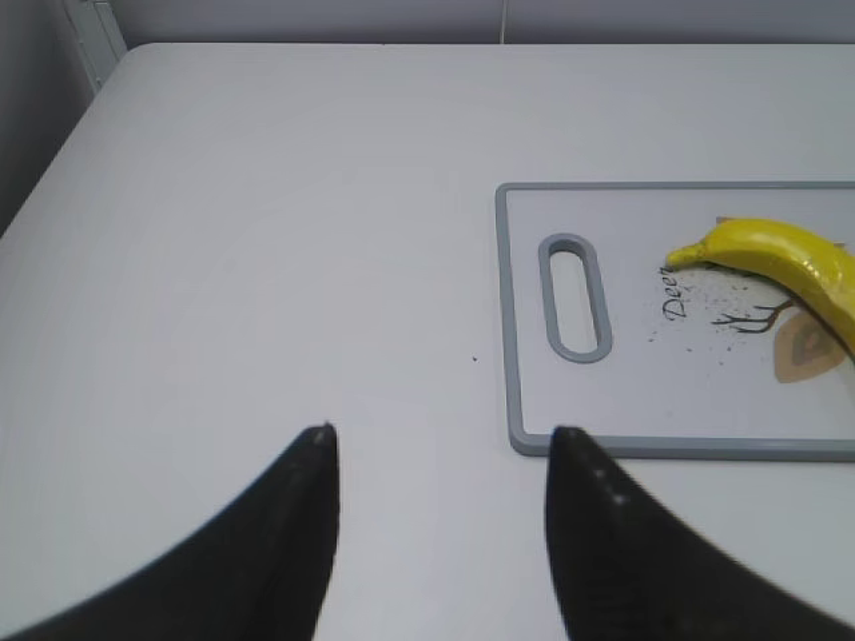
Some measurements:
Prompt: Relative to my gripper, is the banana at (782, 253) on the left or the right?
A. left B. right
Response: B. right

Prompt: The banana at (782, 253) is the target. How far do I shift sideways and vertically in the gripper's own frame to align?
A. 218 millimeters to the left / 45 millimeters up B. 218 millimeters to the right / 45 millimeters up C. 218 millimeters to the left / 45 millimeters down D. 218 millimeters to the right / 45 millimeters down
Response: D. 218 millimeters to the right / 45 millimeters down

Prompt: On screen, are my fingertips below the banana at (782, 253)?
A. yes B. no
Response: A. yes

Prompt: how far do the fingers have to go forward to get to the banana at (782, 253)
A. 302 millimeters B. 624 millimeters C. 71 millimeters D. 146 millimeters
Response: A. 302 millimeters

